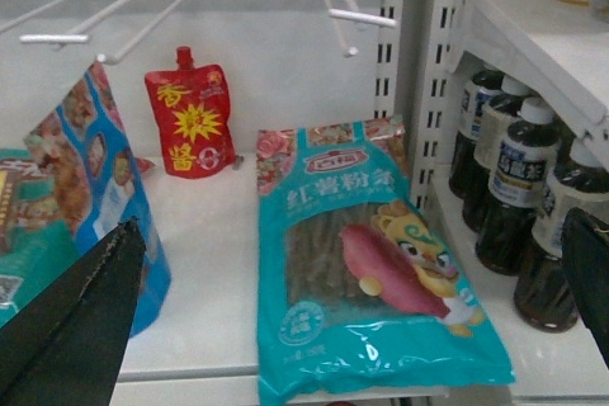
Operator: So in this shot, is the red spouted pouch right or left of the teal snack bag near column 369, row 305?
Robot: Left.
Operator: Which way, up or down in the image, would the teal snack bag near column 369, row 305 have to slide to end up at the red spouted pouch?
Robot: Up.
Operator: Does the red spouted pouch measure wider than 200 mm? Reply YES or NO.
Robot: NO.
